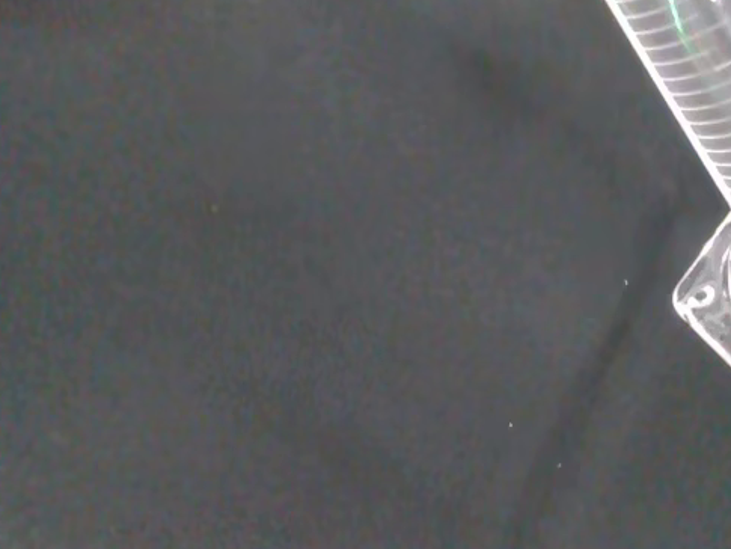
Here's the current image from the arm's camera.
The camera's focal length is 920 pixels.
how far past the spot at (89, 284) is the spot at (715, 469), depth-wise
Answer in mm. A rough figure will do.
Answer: The spot at (715, 469) is 43 millimeters farther back.
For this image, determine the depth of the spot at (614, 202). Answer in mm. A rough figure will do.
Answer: Estimated at 279 millimeters.
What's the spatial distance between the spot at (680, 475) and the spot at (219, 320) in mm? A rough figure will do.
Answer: It comes to 144 millimeters.
